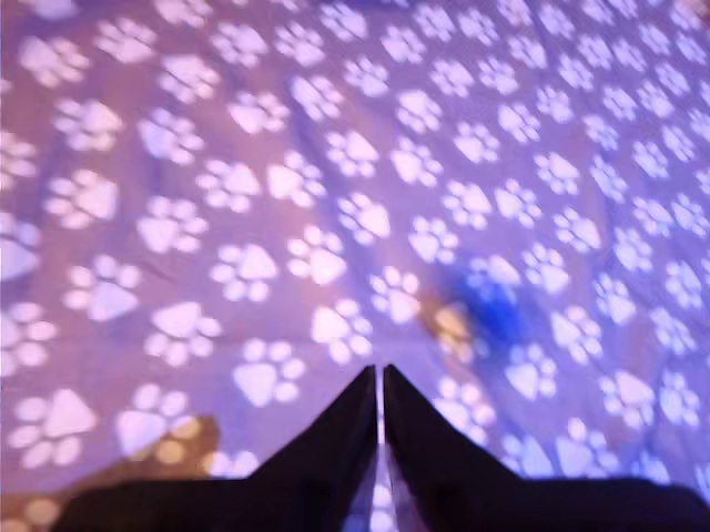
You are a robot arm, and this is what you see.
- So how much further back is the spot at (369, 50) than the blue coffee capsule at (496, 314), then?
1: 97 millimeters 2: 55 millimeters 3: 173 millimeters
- 2
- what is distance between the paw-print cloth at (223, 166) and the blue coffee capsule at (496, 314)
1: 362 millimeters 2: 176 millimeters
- 2
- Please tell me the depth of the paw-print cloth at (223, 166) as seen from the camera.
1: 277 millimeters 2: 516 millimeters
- 1
